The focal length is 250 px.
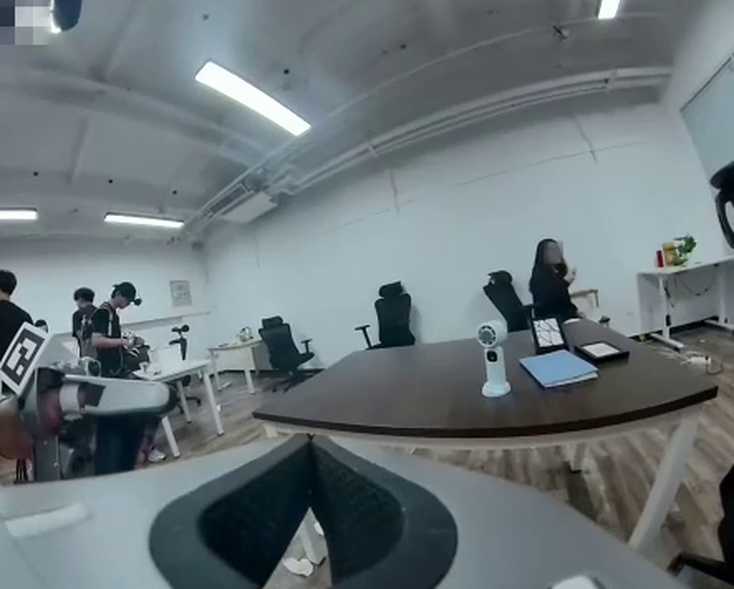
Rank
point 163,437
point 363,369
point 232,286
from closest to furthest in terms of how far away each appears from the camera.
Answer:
1. point 363,369
2. point 163,437
3. point 232,286

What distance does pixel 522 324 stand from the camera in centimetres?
242.0

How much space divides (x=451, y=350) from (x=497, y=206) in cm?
242.4

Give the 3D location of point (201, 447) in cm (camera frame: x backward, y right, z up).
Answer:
(-168.7, -143.6, -138.0)

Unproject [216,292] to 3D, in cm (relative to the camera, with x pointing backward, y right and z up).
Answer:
(-481.7, -325.9, 7.4)

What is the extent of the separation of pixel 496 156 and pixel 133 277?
19.506ft

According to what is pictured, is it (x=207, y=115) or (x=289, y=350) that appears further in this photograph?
(x=289, y=350)

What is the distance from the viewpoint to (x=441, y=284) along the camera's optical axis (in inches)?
121.57

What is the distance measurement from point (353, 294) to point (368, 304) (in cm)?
26.4

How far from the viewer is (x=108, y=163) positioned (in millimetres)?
1976

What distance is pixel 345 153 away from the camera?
2.822m

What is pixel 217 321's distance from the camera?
482.9 cm

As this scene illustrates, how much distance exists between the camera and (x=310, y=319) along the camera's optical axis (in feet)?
12.571

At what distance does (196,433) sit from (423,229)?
3.508 meters

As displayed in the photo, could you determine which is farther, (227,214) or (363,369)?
(227,214)

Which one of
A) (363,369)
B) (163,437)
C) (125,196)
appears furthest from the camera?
(125,196)

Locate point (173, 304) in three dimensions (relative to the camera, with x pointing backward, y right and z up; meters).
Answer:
(-4.042, -3.819, -0.151)

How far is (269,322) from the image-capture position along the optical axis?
3.606 m

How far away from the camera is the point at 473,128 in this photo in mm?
2836

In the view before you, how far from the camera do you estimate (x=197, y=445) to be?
1.720 meters

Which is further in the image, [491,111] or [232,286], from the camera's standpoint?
[232,286]

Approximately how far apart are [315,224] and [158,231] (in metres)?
3.109

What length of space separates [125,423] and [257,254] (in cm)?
456.9
